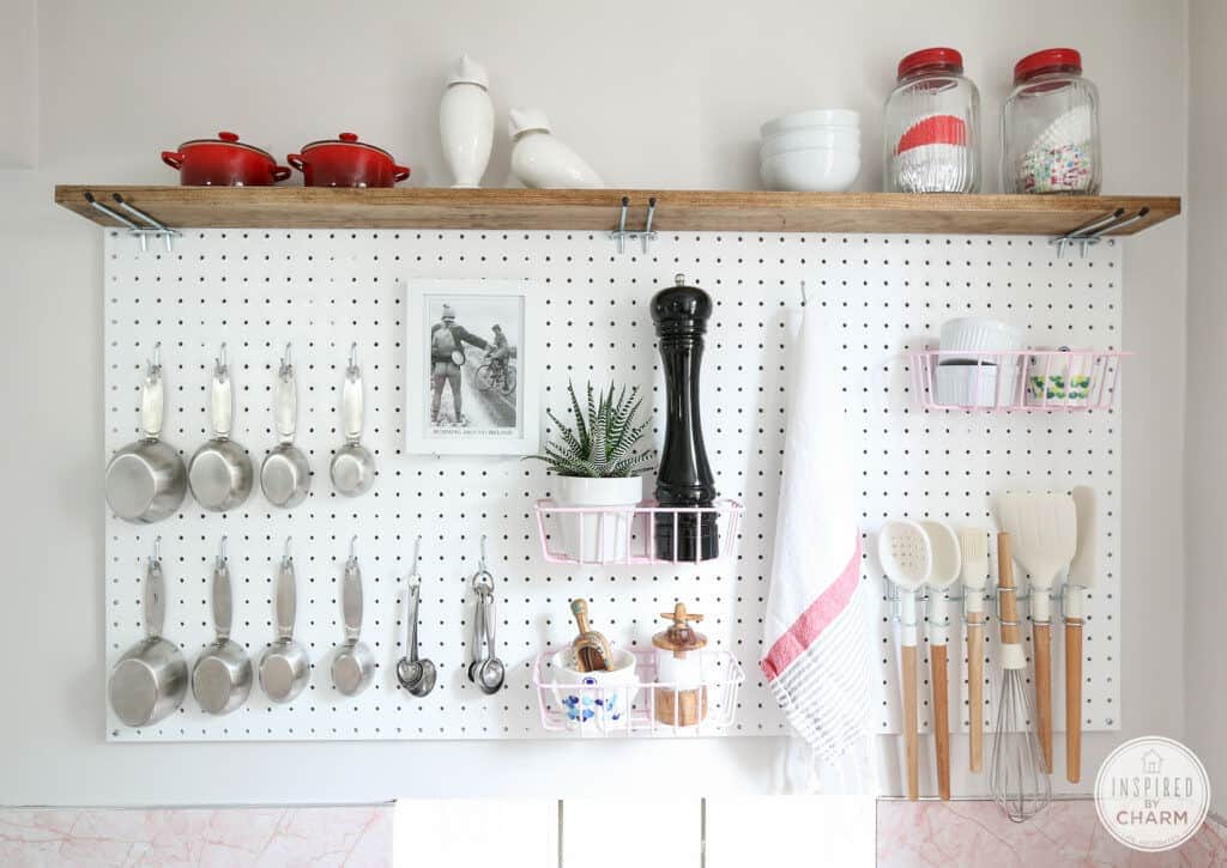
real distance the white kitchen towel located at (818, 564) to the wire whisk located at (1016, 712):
0.32 metres.
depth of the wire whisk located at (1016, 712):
1.03 metres.
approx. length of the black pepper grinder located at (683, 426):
0.32 metres.
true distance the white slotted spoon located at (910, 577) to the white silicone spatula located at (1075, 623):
0.20 metres.
